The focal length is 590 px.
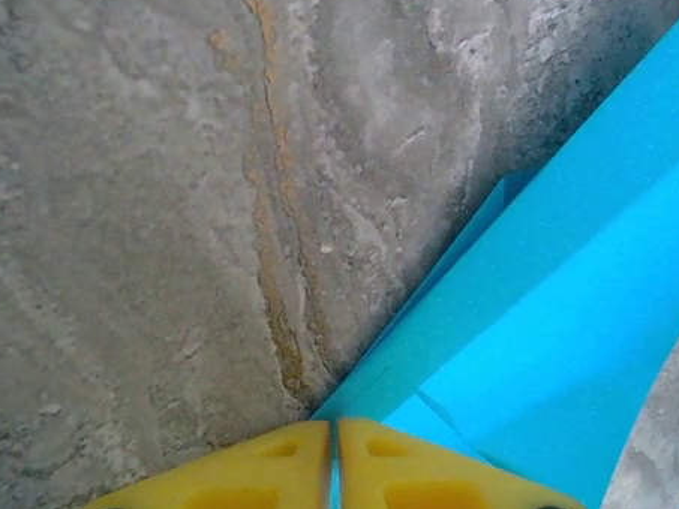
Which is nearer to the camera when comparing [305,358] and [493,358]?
[305,358]

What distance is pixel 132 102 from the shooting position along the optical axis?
2.36 inches

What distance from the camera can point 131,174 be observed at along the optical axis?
6.2 cm

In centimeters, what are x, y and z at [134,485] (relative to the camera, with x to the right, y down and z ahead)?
(-2.4, 2.7, 6.9)

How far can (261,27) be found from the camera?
0.217 ft

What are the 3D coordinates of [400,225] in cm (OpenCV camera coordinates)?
(0.9, -0.4, 9.0)

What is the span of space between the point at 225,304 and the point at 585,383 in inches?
3.69

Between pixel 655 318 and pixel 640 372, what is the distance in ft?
0.050

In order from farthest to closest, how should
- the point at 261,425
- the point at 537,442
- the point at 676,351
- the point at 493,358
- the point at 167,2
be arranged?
1. the point at 676,351
2. the point at 537,442
3. the point at 493,358
4. the point at 261,425
5. the point at 167,2

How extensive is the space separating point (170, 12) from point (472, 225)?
6.0cm

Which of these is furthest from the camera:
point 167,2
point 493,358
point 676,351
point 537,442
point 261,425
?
point 676,351

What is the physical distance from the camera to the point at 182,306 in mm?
72

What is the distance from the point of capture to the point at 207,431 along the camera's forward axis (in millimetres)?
80

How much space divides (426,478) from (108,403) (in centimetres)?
3.9

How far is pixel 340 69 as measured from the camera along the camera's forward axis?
0.074 meters

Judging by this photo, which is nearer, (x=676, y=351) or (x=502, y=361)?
(x=502, y=361)

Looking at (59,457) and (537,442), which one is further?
(537,442)

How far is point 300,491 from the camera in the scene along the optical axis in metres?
0.068

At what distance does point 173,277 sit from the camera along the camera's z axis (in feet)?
0.228

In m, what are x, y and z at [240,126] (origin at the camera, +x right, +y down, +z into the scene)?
(-0.012, -0.015, 0.069)

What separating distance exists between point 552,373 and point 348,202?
0.067 m

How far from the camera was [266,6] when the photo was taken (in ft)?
0.215
